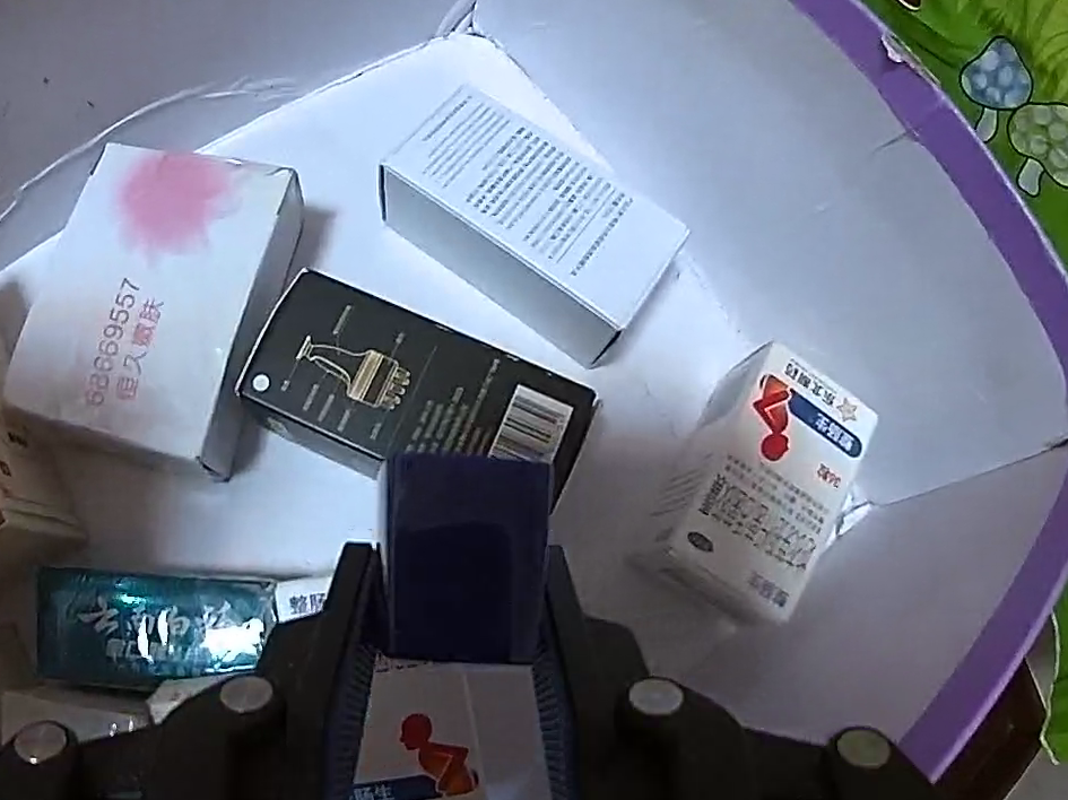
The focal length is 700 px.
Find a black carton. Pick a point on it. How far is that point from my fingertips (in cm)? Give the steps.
Where the fingertips would meet: at (458, 578), depth ≈ 12.9 cm
Black carton: at (346, 375), depth ≈ 16.3 cm
Ahead = object depth − fingertip depth = 16.3 − 12.9 = 3.4 cm
Right of the fingertips ≈ -2.6 cm
Down from the fingertips ≈ -3.9 cm
Total distance = √(ahead² + right² + down²) = √(3.4² + (-2.6)² + (-3.9)²) = 5.8 cm
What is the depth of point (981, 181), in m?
0.117
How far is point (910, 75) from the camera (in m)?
0.121
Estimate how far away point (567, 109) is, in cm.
23.2
